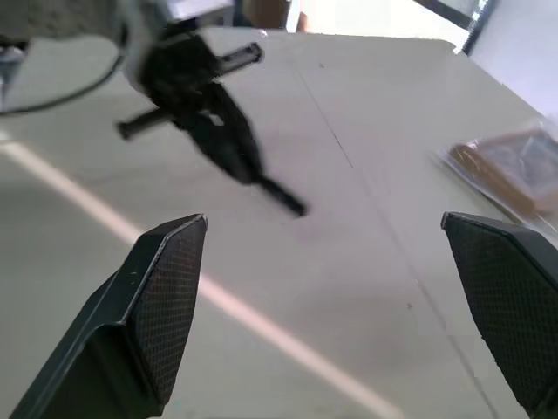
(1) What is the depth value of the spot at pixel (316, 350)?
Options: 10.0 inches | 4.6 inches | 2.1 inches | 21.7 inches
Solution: 10.0 inches
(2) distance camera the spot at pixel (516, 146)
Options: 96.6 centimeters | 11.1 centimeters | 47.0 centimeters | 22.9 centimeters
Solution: 47.0 centimeters
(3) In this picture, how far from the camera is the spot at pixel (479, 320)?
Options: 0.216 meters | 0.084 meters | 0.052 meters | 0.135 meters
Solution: 0.084 meters
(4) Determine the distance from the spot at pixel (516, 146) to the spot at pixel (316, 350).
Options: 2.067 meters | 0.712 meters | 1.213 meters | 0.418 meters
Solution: 0.418 meters
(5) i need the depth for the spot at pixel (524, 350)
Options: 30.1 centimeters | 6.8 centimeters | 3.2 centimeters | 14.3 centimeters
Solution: 6.8 centimeters
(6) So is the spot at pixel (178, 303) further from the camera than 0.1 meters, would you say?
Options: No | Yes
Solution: No
